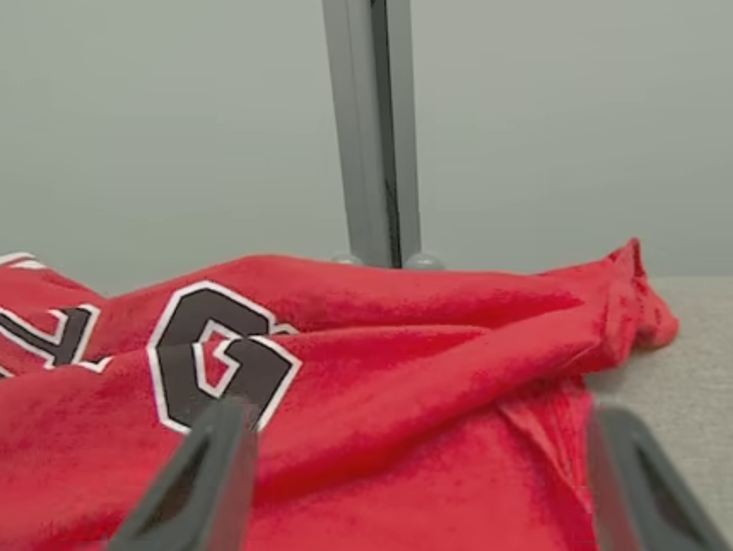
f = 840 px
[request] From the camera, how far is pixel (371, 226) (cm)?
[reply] 72.9 centimetres.
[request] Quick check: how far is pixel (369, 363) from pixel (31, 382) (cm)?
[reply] 11.2 centimetres.
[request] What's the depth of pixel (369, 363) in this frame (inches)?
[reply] 12.0 inches.
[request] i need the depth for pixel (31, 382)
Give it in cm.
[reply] 27.2 centimetres.
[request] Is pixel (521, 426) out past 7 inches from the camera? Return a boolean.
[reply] True
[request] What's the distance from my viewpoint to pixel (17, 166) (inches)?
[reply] 29.8 inches.
